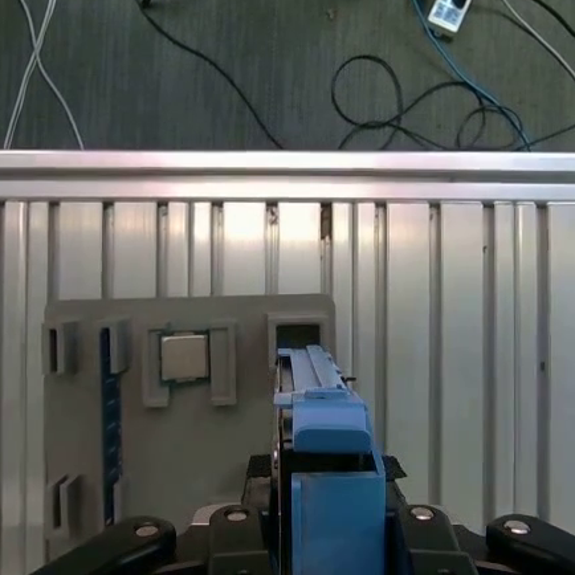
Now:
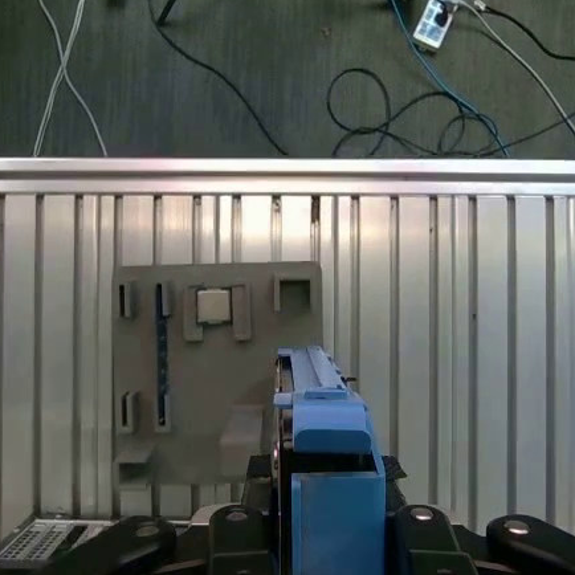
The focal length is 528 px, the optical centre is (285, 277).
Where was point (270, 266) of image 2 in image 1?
[264, 302]
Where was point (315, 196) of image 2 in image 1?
[326, 203]
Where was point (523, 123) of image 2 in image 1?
[551, 117]
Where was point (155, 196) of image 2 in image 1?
[105, 203]
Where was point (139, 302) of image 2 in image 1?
[79, 353]
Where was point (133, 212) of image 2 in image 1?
[74, 225]
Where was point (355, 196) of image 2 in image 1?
[381, 203]
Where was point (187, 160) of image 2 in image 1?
[149, 154]
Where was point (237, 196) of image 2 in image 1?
[218, 203]
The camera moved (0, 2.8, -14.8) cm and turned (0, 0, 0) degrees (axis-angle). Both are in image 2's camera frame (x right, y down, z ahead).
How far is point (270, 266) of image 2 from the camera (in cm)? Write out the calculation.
Same point in image 1: (264, 302)
Lens distortion: small
With the camera's turn undone = (264, 302) rotated by (0, 0, 0) degrees = (264, 302)
Disparity in y = 302 - 266 = 36 px
Pixels from centre = 302 - 277 = 25 px
Depth = (focal length · move down - pixels from centre · move ahead) / disparity = (528 · 2.8 - 25 · (-14.8)) / 36 = (1478.4 - (-370)) / 36 = 1848.4 / 36 = 51.3 cm
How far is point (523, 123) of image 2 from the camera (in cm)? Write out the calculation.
Same point in image 1: (551, 117)
Lens distortion: small
With the camera's turn undone = (551, 117) rotated by (0, 0, 0) degrees = (551, 117)
Disparity in x = 551 - 523 = 28 px
Pixels from centre = 551 - 285 = 266 px
Depth = (focal length · move right - pixels from centre · move ahead) / disparity = (528 · 0 - 266 · (-14.8)) / 28 = (0 - (-3936.8)) / 28 = 3936.8 / 28 = 140.6 cm
